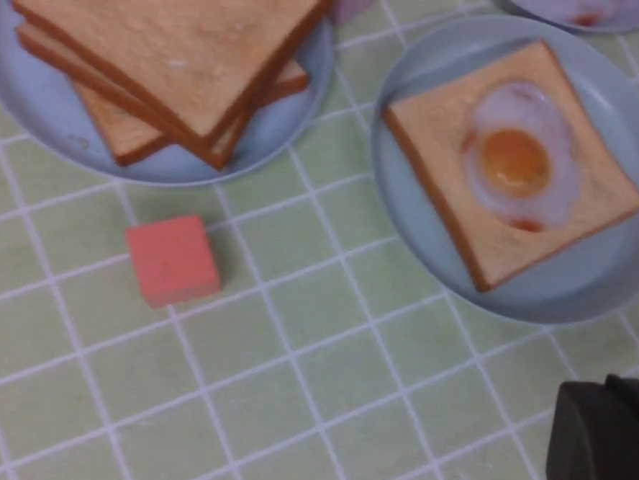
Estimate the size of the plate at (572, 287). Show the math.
True size: about 19.2 cm
Edge pixels: (424, 37), (623, 302)
Size in the image = sqrt((623 - 424)^2 + (302 - 37)^2) = 331 px
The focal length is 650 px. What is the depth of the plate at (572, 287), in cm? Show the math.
Depth = focal length * true size / size in the image = 650 * 19.2 / 331 = 37.7 cm
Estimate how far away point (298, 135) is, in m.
0.375
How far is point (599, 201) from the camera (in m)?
0.379
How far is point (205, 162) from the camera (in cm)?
34.0
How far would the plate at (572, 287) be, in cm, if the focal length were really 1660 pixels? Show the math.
Depth = focal length * true size / size in the image = 1660 * 19.2 / 331 = 96.3 cm
